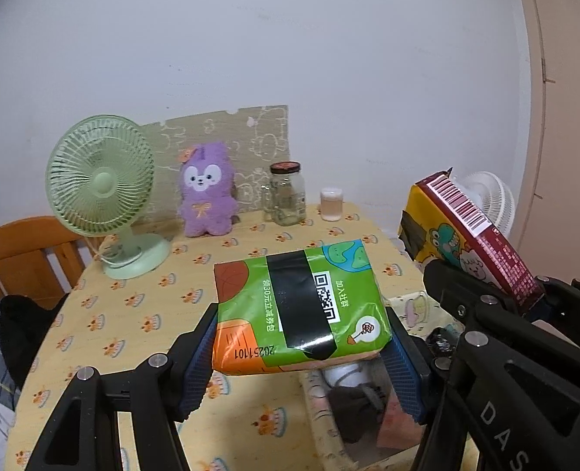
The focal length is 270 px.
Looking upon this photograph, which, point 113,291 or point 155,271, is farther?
point 155,271

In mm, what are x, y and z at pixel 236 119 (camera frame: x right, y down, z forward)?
(-137, -293, 622)

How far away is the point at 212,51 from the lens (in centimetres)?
52.8

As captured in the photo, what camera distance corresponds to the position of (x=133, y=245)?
52.8 centimetres

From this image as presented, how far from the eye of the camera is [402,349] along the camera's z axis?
0.084 meters

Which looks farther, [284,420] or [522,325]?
[284,420]

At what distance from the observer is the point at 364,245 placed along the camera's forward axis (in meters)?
0.541

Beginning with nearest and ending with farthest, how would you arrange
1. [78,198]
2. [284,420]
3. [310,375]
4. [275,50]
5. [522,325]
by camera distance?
[522,325] < [310,375] < [284,420] < [78,198] < [275,50]

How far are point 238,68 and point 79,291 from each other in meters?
0.636

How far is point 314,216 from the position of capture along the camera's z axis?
68.5cm

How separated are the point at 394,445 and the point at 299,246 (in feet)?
1.392

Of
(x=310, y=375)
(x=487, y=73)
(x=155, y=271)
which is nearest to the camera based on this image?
(x=310, y=375)

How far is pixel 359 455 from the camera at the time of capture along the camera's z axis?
0.589 ft

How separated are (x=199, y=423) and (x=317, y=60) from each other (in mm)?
769

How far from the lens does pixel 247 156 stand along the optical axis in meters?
0.672

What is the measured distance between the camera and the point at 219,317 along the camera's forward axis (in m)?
0.103

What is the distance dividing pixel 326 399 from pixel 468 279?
136 mm

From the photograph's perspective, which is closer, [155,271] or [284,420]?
[284,420]

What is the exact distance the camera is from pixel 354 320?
0.322 feet

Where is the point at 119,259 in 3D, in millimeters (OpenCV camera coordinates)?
(-376, 51, 501)

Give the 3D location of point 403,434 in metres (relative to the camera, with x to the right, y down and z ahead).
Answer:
(0.099, 0.177, 0.173)

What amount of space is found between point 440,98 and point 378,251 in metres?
0.591

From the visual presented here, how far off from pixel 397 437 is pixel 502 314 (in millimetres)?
192
